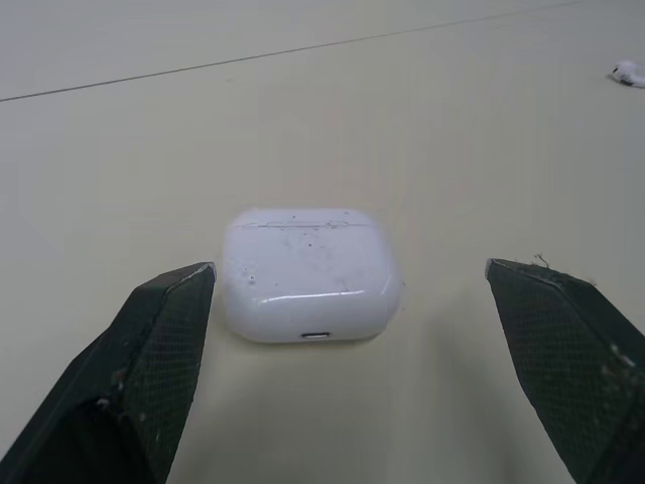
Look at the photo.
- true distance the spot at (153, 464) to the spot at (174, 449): 0.3 inches.
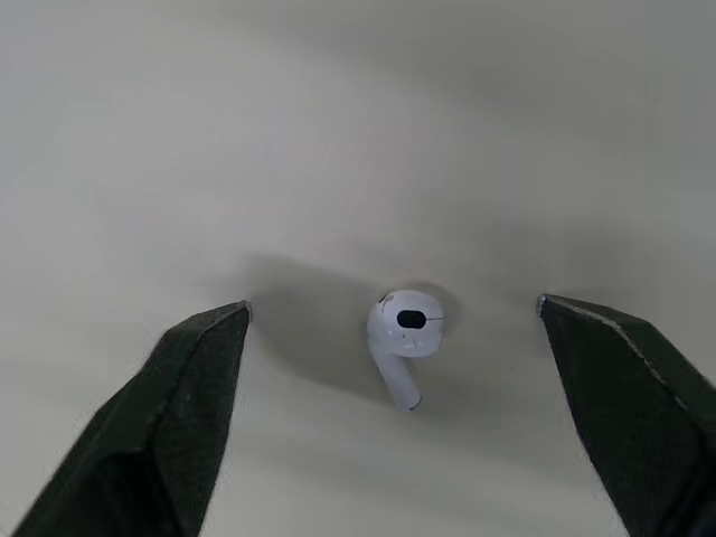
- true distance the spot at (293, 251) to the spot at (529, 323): 2.4 inches.
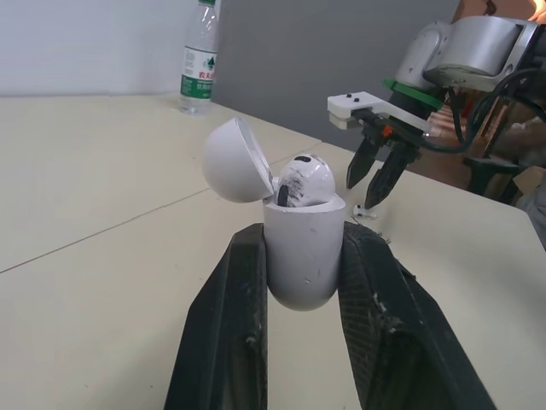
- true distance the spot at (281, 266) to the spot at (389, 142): 12.4 inches.
